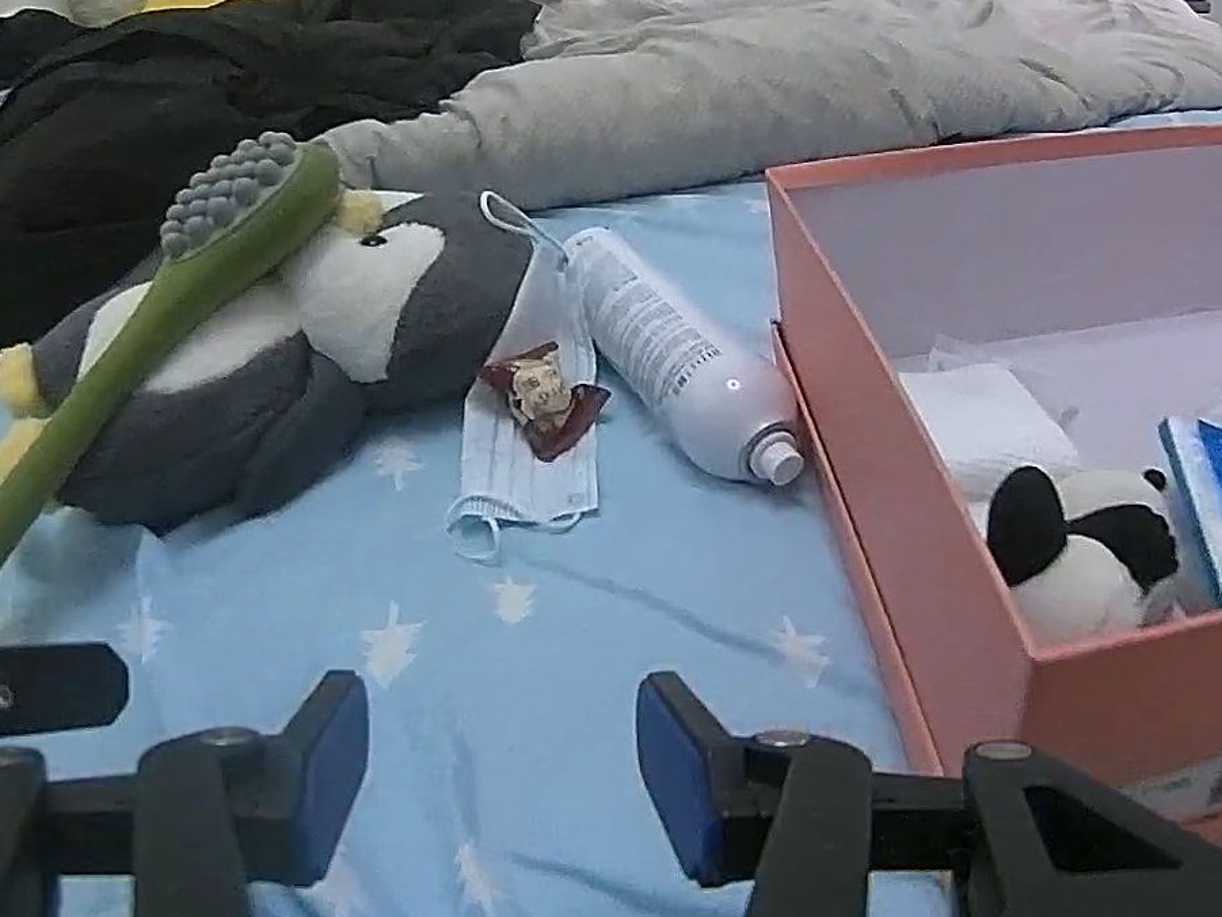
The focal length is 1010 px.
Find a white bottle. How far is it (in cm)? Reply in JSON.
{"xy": [722, 402], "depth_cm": 44.9}
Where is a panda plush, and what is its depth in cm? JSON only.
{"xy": [1082, 548], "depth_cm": 28.5}
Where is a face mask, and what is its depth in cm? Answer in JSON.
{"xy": [510, 487], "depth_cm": 49.8}
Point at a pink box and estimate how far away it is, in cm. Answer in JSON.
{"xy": [1144, 266], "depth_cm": 47.9}
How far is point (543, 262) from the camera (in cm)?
55.8
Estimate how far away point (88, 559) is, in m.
0.507
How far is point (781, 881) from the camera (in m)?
0.069
